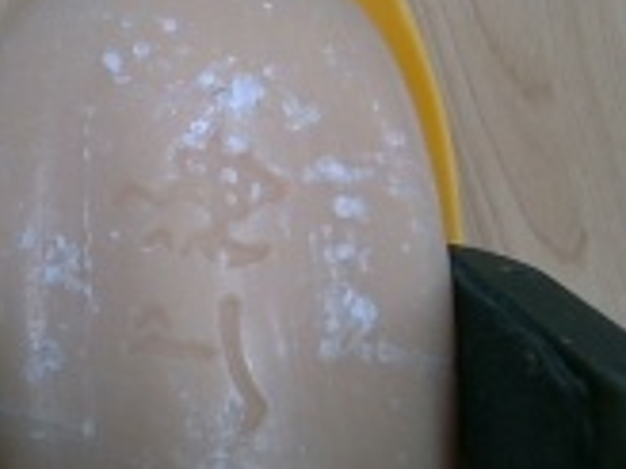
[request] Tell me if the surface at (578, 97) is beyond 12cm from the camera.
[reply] yep
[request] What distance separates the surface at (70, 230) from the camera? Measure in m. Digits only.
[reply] 0.073
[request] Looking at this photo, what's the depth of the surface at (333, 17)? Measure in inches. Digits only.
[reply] 3.6
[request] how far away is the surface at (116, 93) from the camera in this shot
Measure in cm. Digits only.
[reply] 7.7
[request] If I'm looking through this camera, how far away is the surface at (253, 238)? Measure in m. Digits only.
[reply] 0.076
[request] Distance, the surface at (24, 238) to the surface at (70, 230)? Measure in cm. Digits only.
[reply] 0.4
